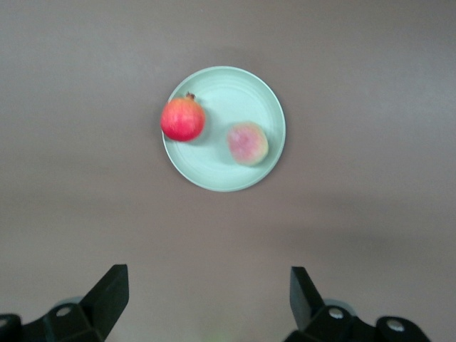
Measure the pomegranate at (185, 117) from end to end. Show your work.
Physical span ≈ 7.9 cm
Edges: (162, 129), (202, 109)
Span in pixels = √((202 - 162)² + (129 - 109)²) = 45 px
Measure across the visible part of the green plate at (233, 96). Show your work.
Physical span ≈ 23.2 cm
Edges: (215, 190), (236, 67)
Span in pixels = √((236 - 215)² + (190 - 67)²) = 125 px
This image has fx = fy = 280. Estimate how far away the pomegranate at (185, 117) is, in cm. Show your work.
Depth = focal length · physical span / span in pixels = 280 · 7.9 / 45 = 49.2 cm
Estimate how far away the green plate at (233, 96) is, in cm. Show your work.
Depth = focal length · physical span / span in pixels = 280 · 23.2 / 125 = 52.0 cm
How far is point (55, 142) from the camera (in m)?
0.556
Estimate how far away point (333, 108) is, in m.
0.513
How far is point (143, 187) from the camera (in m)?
0.563
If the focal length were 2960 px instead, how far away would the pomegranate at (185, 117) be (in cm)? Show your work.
Depth = focal length · physical span / span in pixels = 2960 · 7.9 / 45 = 519.6 cm
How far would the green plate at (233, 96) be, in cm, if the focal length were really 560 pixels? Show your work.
Depth = focal length · physical span / span in pixels = 560 · 23.2 / 125 = 103.9 cm
